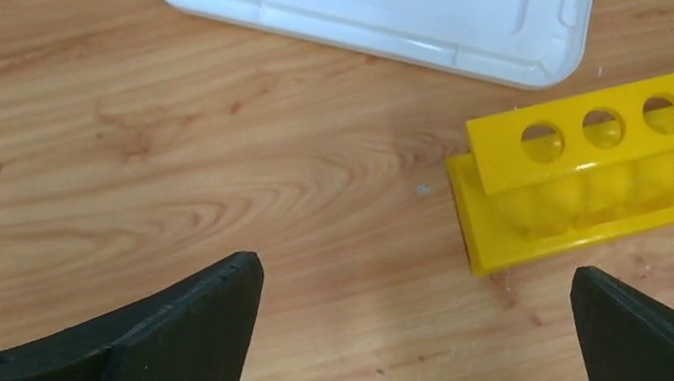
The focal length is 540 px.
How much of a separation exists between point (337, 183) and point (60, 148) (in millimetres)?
184

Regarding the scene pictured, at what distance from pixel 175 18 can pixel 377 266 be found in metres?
0.219

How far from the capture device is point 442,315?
1.104 feet

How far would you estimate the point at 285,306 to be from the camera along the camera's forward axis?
13.81 inches

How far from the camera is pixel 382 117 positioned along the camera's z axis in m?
0.362

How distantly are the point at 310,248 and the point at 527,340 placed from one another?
0.492 feet

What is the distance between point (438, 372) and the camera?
332 mm

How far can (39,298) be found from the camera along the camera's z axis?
372mm

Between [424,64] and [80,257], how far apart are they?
10.06 inches

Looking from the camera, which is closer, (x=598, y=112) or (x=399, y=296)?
(x=598, y=112)

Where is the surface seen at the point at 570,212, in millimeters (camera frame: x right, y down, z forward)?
(146, 14, 323)

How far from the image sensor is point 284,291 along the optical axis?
0.352 m

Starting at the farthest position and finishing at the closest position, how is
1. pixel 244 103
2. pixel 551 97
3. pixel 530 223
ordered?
pixel 244 103 → pixel 551 97 → pixel 530 223

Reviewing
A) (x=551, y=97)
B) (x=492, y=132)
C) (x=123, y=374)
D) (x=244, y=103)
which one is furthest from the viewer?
(x=244, y=103)

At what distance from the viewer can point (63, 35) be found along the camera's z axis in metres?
0.398

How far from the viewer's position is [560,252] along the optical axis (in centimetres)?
32.8

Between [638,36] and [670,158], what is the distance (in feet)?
0.298

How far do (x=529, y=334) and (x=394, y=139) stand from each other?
0.152 metres

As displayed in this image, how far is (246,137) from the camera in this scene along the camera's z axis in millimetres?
371

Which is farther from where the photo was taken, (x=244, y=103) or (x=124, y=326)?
(x=244, y=103)

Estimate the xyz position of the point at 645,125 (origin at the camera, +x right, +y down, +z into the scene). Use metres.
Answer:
(0.153, -0.032, 0.250)

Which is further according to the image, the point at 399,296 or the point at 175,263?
the point at 175,263

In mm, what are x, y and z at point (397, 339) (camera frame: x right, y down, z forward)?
(39, 94, 338)
